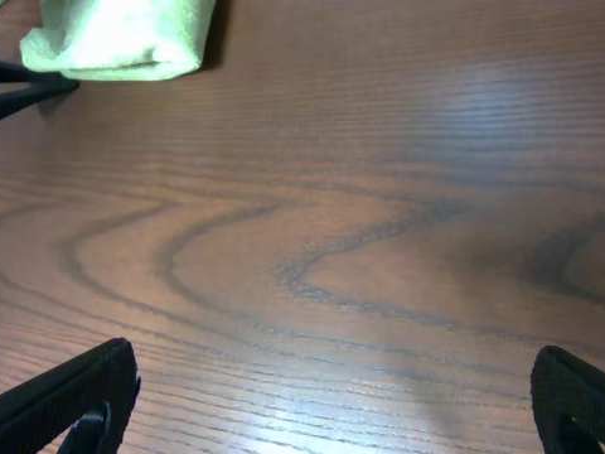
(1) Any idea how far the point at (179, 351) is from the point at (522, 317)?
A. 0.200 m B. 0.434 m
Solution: A.
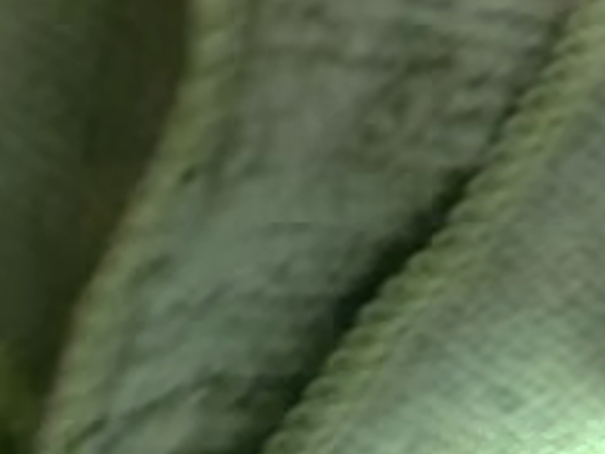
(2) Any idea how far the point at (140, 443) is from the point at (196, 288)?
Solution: 0.012 m
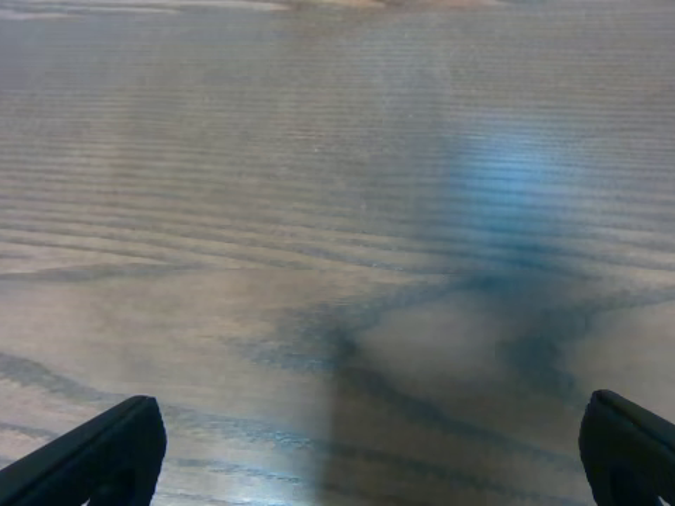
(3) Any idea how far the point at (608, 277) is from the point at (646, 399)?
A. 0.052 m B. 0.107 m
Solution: A.
